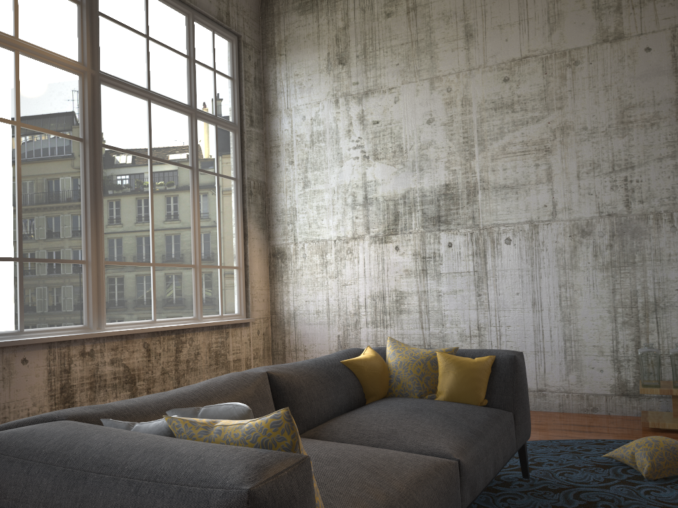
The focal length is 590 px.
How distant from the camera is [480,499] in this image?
134 inches

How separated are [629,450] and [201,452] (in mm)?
3322

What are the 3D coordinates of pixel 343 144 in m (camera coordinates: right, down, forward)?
(0.06, -1.49, 6.80)

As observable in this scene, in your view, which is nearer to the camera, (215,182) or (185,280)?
(185,280)

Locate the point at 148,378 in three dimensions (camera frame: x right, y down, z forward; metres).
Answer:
(-1.76, 0.98, 5.42)

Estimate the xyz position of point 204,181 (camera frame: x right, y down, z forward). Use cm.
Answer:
(-146, -99, 638)

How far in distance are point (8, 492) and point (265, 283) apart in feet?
18.3

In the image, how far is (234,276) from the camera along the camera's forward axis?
675 centimetres

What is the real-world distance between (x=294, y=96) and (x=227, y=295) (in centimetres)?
255

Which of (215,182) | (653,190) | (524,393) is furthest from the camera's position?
(215,182)

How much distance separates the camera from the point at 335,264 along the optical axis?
6.83 m

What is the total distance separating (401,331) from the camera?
6.44m

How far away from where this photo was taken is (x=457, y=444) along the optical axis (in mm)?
2682

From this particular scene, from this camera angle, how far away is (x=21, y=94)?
177 inches

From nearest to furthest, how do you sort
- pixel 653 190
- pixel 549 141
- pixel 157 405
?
pixel 157 405 < pixel 653 190 < pixel 549 141

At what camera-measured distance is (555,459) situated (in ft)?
13.5

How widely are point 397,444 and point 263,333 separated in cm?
455

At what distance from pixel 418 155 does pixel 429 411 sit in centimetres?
387

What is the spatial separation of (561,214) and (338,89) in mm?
2916

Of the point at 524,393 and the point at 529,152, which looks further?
the point at 529,152

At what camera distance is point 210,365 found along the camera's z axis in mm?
6205

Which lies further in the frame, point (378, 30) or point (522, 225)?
point (378, 30)

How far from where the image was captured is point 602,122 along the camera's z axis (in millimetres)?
5546
